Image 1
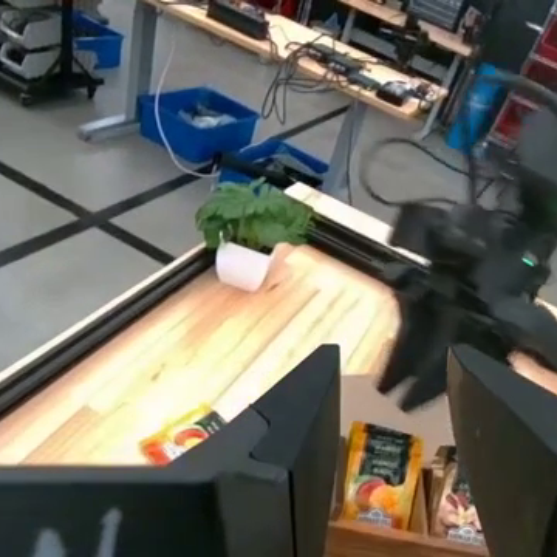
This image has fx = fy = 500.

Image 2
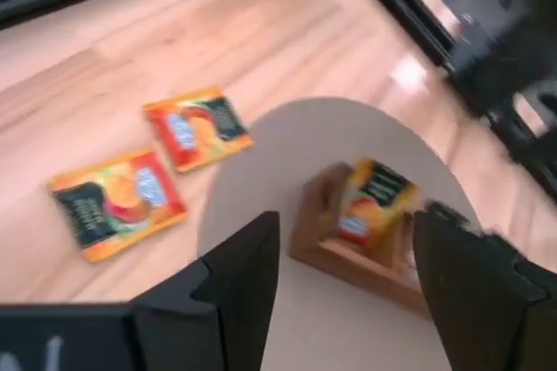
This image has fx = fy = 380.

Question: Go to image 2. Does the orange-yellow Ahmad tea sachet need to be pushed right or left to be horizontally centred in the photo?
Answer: right

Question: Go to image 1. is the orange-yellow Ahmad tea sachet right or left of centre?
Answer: right

